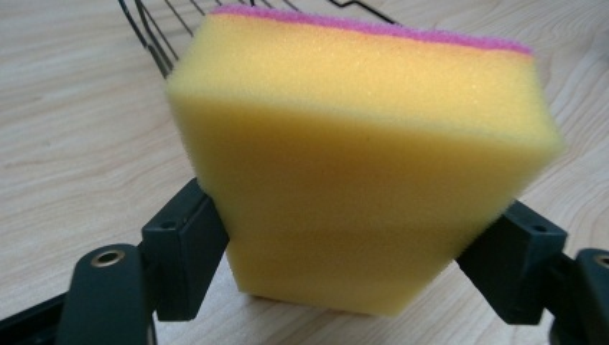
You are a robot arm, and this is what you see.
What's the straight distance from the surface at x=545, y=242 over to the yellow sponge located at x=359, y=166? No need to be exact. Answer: about 4 cm
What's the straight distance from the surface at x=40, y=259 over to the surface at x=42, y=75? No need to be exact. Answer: about 16 cm
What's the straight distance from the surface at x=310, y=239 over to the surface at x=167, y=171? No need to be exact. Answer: about 14 cm
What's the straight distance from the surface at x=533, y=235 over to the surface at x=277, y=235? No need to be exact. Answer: about 5 cm
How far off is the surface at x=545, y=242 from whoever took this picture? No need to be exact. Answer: about 6 cm
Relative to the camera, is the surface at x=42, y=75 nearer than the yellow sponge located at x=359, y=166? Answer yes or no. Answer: no
